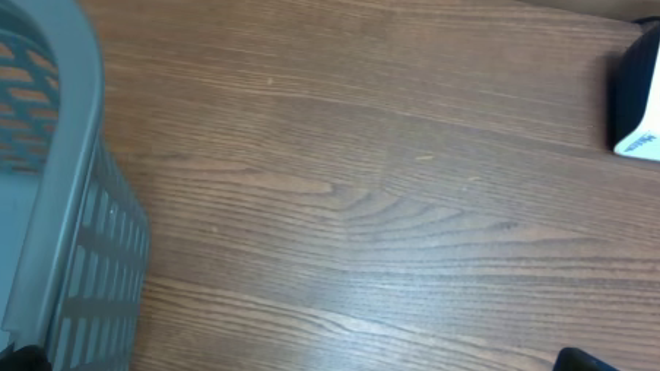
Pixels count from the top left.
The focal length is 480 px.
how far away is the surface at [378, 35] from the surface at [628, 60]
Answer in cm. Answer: The surface at [628, 60] and the surface at [378, 35] sit about 26 cm from each other.
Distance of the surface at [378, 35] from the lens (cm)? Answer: The surface at [378, 35] is at a depth of 53 cm.
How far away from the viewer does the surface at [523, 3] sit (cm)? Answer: The camera sees the surface at [523, 3] at a depth of 56 cm.
